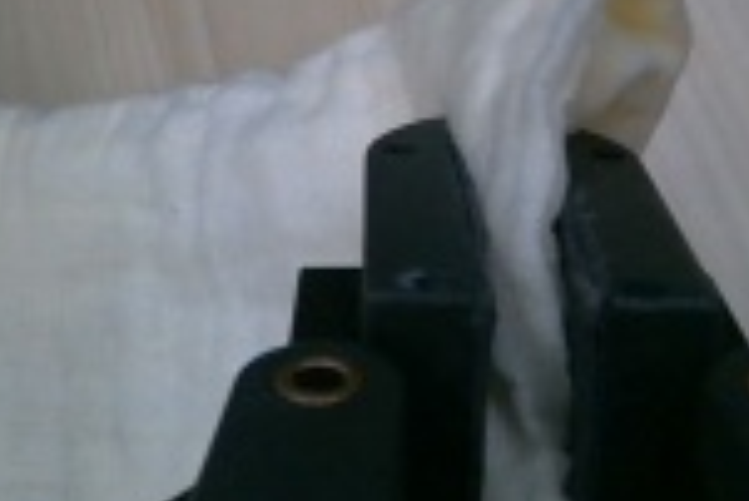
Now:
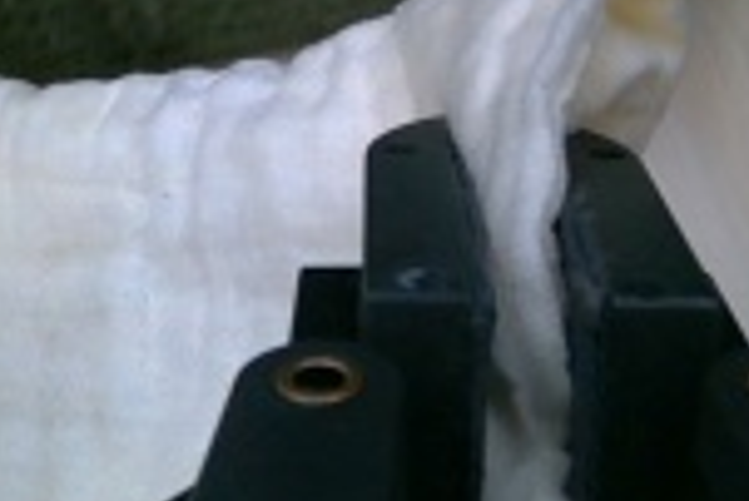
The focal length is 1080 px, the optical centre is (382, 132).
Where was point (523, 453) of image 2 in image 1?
moved
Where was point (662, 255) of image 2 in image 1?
on the gripper
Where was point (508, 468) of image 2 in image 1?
moved
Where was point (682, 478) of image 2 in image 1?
on the gripper
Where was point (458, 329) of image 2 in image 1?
on the gripper
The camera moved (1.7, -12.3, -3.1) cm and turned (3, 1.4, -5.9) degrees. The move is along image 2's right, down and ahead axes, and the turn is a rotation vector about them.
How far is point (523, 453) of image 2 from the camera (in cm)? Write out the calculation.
In image 1: it moved, so can't triangulate
Depth ≈ 8.7 cm
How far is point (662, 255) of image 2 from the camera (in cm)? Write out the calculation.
In image 1: it moves with the camera, so can't triangulate
Depth ≈ 8.2 cm
